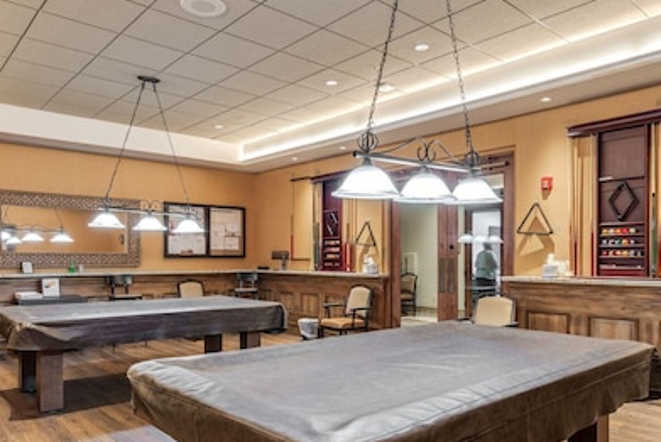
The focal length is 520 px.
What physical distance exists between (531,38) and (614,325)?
8.74 ft

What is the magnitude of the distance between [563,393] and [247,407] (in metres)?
1.32

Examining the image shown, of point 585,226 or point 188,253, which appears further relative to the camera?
point 188,253

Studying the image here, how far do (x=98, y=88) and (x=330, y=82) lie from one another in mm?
2605

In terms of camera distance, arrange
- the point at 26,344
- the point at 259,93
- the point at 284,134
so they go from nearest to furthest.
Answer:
the point at 26,344, the point at 259,93, the point at 284,134

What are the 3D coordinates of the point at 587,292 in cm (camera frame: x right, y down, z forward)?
(241, 68, 492)

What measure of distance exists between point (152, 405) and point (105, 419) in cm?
227

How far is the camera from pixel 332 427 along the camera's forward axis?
1.49m

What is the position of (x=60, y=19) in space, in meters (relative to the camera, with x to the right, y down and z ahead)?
(-2.15, -1.59, 4.16)

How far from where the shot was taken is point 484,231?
10.9 metres

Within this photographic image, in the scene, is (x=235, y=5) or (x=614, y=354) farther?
(x=235, y=5)

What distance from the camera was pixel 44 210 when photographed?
7176 millimetres

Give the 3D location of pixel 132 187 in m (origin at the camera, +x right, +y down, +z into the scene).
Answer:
(-3.10, -0.51, 8.08)

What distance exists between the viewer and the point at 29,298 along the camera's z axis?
6068 millimetres

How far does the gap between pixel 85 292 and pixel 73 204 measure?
50.4 inches

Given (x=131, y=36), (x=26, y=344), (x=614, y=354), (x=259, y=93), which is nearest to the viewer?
(x=614, y=354)

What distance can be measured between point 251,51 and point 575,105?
3.26 m

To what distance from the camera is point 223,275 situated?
351 inches

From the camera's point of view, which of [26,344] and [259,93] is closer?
[26,344]

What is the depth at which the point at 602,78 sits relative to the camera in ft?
15.2

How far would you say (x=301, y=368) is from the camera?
2.31 metres

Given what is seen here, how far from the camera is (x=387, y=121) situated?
6.56 meters

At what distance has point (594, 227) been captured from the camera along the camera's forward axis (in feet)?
16.8
